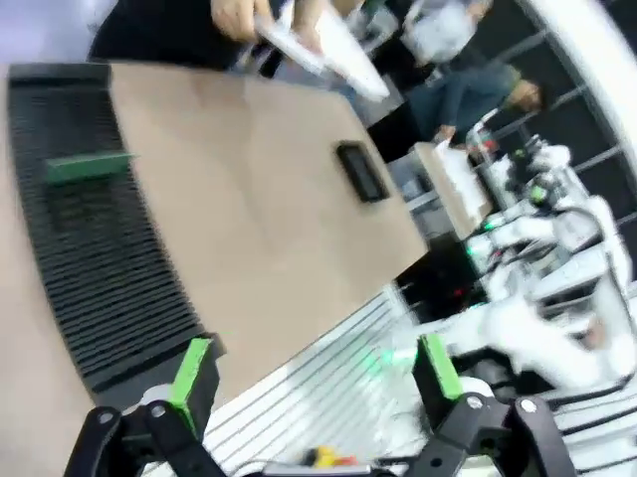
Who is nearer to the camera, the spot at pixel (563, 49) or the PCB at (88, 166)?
The PCB at (88, 166)
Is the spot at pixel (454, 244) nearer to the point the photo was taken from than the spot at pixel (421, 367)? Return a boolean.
False
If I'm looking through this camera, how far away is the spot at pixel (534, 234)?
5.6 feet
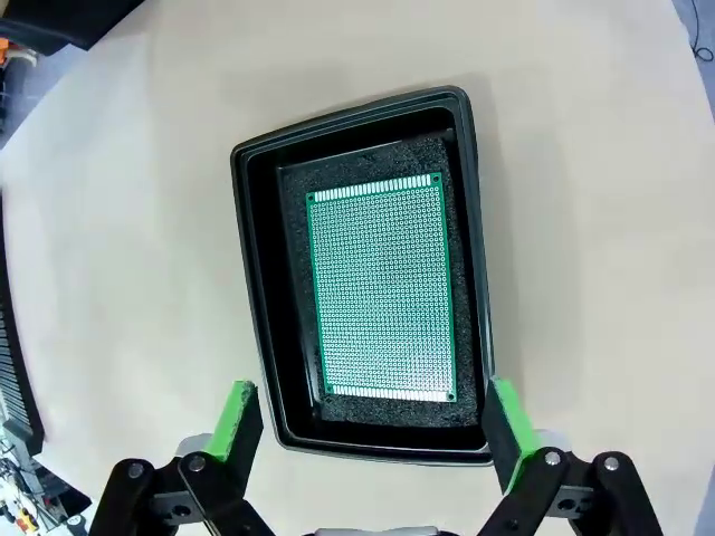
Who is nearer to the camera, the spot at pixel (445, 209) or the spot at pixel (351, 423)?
The spot at pixel (445, 209)
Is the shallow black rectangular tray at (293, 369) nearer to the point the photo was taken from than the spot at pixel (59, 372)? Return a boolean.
True
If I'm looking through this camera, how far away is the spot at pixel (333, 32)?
0.7 feet
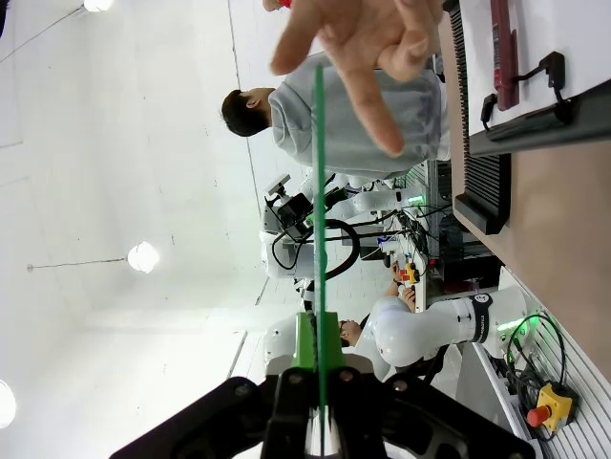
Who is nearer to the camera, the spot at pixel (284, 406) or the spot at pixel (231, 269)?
The spot at pixel (284, 406)
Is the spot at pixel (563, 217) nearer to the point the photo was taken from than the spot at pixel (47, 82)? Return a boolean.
True
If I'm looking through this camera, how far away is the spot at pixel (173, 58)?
14.1 feet
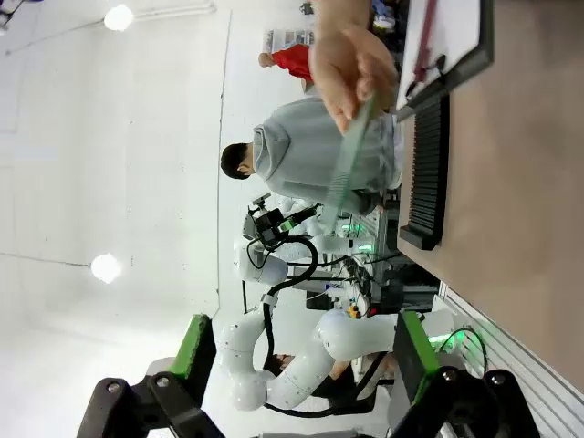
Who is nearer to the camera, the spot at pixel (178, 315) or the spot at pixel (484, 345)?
The spot at pixel (484, 345)
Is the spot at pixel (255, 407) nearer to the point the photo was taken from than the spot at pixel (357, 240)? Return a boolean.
True
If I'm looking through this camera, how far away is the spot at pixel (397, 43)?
10.7 feet
